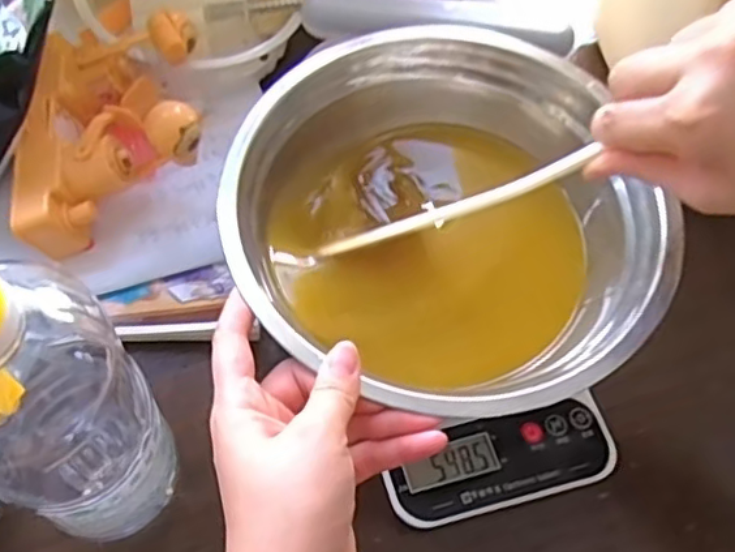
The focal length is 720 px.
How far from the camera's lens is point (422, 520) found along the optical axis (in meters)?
0.41

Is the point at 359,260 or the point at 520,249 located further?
the point at 520,249

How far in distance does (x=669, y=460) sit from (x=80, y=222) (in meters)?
0.39

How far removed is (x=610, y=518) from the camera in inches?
17.20

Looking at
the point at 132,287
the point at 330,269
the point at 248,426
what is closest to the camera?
the point at 248,426

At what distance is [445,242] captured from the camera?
0.46 metres

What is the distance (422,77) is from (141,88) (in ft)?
0.60

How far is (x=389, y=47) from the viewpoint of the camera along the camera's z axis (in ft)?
1.47

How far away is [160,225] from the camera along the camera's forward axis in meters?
0.47

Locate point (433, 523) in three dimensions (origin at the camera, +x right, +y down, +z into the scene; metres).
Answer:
(0.036, 0.140, 0.409)

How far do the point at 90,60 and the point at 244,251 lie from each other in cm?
20.2

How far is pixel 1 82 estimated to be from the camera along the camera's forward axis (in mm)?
389

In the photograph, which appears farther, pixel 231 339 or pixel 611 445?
pixel 611 445

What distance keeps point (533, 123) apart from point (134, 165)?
0.25m

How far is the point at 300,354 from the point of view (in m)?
0.34

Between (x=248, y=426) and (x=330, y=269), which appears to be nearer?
(x=248, y=426)

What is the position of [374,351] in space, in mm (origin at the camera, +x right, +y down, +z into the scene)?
(3, 44, 420)

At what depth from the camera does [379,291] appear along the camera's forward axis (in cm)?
43.0

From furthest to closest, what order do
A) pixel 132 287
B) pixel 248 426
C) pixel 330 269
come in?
pixel 132 287, pixel 330 269, pixel 248 426

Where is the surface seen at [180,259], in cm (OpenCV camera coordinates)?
(-12.3, -1.1, 46.4)

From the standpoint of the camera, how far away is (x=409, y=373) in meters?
0.44

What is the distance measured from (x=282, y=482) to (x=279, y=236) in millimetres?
180

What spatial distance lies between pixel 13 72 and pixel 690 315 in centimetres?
43.0
